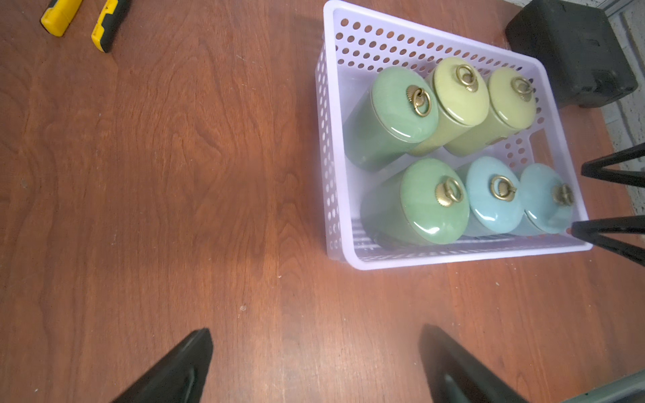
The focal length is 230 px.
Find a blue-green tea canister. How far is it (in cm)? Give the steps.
Pixel: (491, 182)
Endpoints: (485, 156), (496, 234)
Size in the image = √((496 − 485)² + (234 − 156)²) = 79 px
True size ≈ 7.9 cm
Distance = focal length × true size / size in the image = 230 × 7.9 / 79 = 23.0 cm
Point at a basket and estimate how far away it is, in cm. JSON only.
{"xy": [373, 41], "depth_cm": 28.1}
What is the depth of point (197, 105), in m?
0.26
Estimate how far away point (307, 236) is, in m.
0.26
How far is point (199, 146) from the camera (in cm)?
24.6
